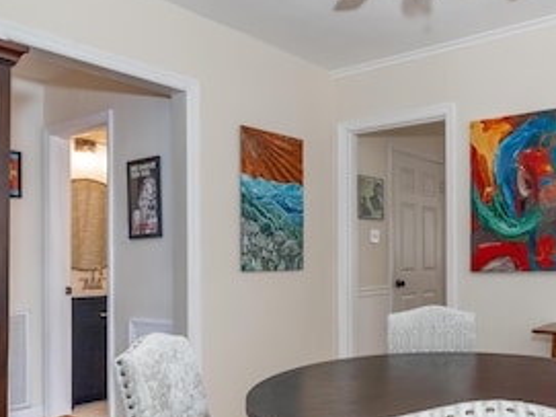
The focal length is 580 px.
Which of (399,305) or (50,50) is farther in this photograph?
(399,305)

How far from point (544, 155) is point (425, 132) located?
170cm

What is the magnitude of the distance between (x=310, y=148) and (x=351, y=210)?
0.50 metres

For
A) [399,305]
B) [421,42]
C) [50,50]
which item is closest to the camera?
[50,50]

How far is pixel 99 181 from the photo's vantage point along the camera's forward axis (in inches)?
226

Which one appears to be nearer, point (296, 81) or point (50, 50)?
point (50, 50)

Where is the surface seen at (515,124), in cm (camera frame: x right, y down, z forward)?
(135, -49, 321)

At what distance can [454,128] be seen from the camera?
3521 mm

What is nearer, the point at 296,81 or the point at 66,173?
the point at 296,81

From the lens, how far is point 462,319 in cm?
254

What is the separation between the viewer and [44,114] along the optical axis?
16.0 ft

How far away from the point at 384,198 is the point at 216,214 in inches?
61.9

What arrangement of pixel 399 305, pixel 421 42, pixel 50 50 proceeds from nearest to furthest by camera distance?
pixel 50 50 < pixel 421 42 < pixel 399 305

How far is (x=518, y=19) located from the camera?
3213mm

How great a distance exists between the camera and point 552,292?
297 centimetres

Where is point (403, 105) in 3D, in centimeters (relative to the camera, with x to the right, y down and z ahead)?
(83, -66, 385)

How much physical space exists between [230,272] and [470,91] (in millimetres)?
1792

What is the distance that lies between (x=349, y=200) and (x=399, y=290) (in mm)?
960

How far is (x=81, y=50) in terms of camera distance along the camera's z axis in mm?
3099

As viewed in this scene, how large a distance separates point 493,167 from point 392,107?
898mm

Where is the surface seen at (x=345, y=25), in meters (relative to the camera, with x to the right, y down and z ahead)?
(0.42, -1.02, 3.51)

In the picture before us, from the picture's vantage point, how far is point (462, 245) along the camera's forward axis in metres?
3.42

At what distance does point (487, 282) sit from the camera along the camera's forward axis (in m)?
3.28
